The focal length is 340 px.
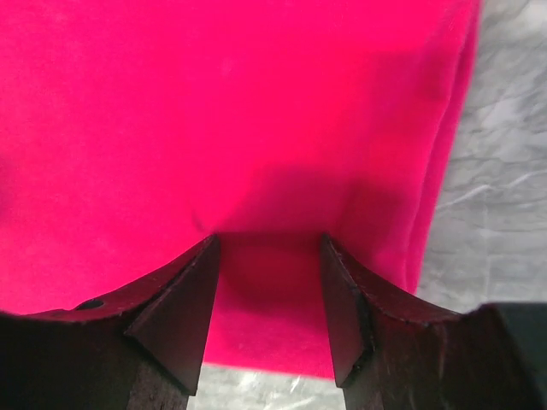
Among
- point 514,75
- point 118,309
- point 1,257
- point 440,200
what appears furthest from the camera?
point 1,257

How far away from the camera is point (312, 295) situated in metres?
0.15

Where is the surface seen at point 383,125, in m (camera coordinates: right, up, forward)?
(0.039, 0.029, 0.126)

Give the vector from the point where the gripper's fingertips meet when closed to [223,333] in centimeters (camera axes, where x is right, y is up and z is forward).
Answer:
(-2.2, -4.4, 1.2)

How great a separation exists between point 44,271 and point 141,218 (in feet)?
0.21

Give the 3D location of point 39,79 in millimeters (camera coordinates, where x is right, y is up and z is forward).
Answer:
(-95, 49, 131)

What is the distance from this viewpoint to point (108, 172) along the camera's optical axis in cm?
14.2

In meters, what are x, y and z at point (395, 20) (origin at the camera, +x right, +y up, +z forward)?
(0.039, 0.062, 0.112)

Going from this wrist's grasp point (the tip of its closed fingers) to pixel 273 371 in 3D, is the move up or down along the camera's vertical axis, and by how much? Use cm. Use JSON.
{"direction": "down", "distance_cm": 6.6}

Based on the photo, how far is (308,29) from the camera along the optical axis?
0.378ft

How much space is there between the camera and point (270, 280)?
0.501 feet

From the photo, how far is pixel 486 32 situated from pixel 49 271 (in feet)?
0.70

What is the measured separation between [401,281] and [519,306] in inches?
4.62

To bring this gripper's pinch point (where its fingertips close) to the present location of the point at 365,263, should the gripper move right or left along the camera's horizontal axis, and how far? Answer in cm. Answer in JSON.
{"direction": "right", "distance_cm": 4.1}

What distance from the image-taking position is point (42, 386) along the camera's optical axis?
46mm

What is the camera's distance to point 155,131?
134mm

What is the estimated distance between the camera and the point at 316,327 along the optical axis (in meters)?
0.16

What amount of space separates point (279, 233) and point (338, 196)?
0.098 feet

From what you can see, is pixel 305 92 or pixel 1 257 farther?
pixel 1 257

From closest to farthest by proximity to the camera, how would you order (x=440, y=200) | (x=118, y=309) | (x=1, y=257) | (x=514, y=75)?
(x=118, y=309)
(x=514, y=75)
(x=440, y=200)
(x=1, y=257)

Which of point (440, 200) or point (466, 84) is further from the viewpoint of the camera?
point (440, 200)

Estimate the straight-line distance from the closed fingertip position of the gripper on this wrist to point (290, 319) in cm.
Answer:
3.9

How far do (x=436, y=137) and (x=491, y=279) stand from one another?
7.5 cm

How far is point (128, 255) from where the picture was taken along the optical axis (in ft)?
0.51

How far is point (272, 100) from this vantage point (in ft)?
0.41

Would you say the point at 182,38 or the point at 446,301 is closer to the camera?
the point at 182,38

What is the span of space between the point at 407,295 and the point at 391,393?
0.03 m
